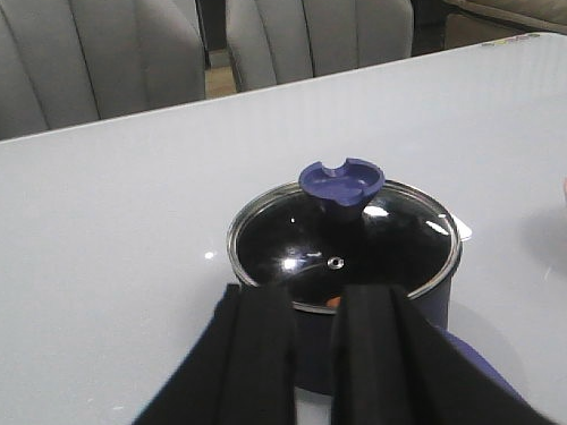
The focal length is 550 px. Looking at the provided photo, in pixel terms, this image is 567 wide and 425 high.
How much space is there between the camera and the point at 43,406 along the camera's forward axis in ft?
1.380

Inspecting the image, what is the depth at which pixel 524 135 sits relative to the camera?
0.722 meters

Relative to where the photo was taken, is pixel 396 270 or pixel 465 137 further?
pixel 465 137

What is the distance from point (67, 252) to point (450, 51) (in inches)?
31.06

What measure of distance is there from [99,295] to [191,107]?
17.83 inches

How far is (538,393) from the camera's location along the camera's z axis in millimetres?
385

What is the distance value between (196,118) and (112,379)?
50.1cm

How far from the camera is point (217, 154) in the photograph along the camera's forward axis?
74.7 centimetres

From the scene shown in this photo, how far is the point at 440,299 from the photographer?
37.9cm

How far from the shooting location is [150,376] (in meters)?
0.434

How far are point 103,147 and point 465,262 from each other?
52.1 centimetres

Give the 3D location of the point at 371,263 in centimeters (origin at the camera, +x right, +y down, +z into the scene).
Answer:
(6.0, 3.5, 37.9)

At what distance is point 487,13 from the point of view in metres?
1.723

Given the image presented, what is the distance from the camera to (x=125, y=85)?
1.307 metres

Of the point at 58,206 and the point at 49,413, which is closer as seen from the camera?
the point at 49,413

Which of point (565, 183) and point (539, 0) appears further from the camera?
point (539, 0)

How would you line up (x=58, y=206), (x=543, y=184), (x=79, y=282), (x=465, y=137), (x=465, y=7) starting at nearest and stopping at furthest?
(x=79, y=282)
(x=543, y=184)
(x=58, y=206)
(x=465, y=137)
(x=465, y=7)

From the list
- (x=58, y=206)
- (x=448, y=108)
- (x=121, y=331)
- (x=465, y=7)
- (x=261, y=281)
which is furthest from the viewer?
(x=465, y=7)

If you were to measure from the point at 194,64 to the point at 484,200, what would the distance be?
0.837 meters

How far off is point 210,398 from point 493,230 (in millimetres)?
516

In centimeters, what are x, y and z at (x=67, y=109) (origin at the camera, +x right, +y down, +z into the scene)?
(-48.6, -23.4, 128.5)

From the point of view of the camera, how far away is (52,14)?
1.233 meters

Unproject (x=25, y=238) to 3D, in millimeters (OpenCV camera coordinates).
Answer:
(-272, 27, 611)
